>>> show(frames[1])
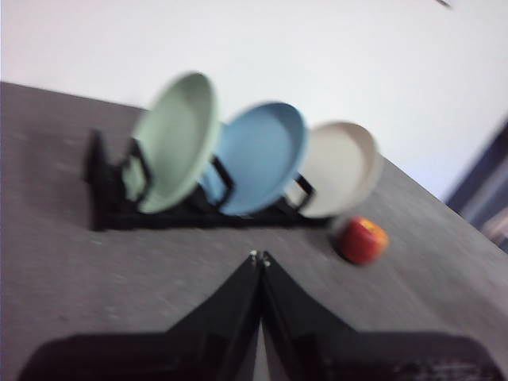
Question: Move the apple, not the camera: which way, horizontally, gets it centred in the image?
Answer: left

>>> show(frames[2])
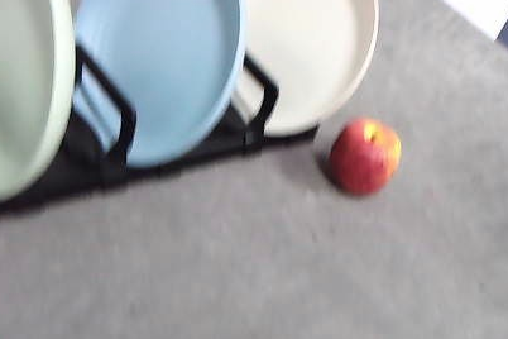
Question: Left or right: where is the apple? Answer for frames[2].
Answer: right

